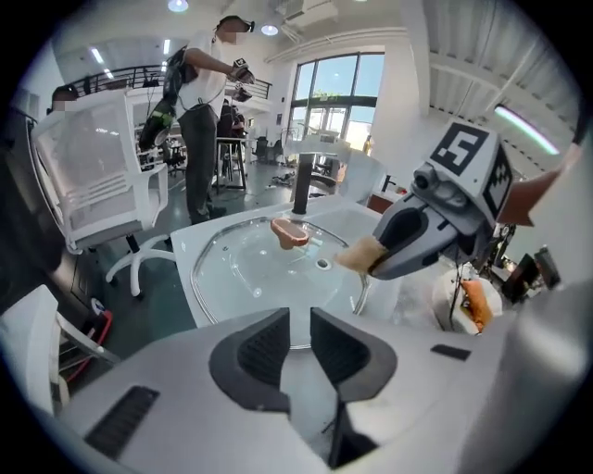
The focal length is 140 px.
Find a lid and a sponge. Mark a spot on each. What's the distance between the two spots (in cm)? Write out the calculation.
Lid: at (244, 274), depth: about 21.7 cm
Sponge: at (363, 254), depth: about 13.9 cm
Difference in the image plane: about 16.5 cm
Depth difference = 21.7 - 13.9 = 7.8 cm
Straight-line distance = sqrt(difference in the image plane^2 + depth difference^2) = sqrt(16.5^2 + 7.8^2) = 18.3 cm
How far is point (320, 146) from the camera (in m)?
0.891
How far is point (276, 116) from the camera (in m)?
4.253
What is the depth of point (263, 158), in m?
4.751
